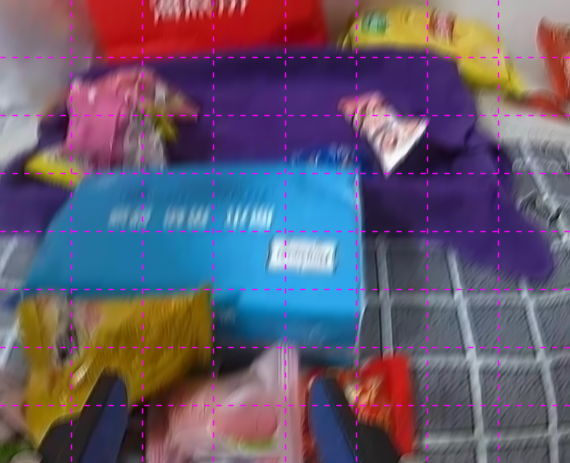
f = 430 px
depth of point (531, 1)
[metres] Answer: 0.414
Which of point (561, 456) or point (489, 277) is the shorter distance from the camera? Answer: point (561, 456)
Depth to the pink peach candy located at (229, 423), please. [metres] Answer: 0.151
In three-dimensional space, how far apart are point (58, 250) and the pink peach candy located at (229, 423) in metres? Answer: 0.115
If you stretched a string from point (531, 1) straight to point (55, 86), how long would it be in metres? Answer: 0.564
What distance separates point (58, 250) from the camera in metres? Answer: 0.187
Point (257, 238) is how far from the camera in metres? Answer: 0.181
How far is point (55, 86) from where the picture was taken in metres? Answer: 0.408
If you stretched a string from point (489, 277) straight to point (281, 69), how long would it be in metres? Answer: 0.263
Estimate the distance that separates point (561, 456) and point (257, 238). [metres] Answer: 0.177
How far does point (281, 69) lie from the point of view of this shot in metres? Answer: 0.387
